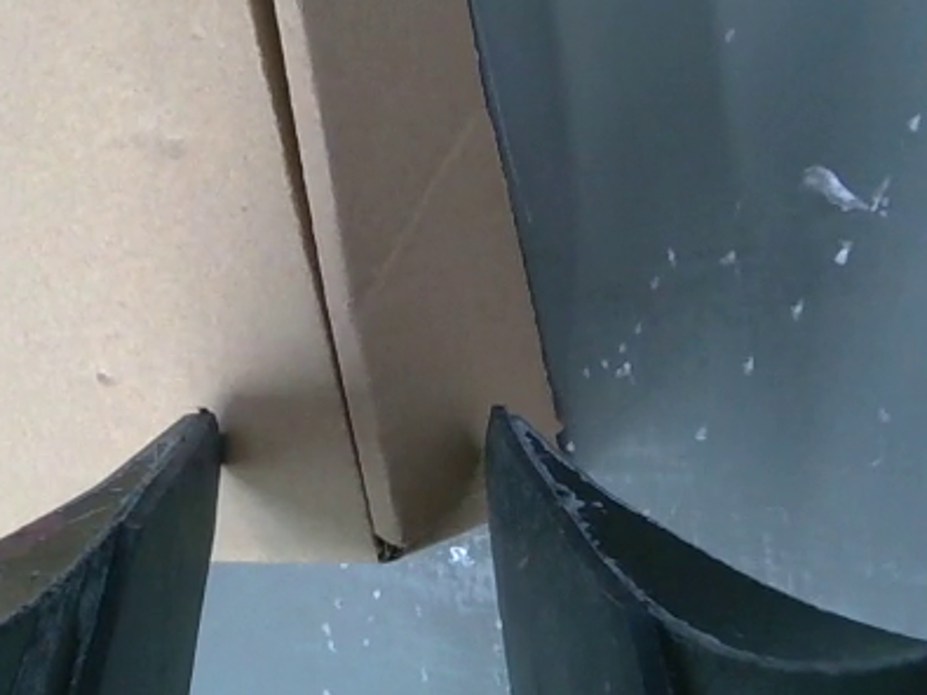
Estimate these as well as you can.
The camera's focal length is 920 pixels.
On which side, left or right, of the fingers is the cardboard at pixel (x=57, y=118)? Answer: left
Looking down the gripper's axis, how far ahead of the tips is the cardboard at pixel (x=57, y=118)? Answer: 44 millimeters
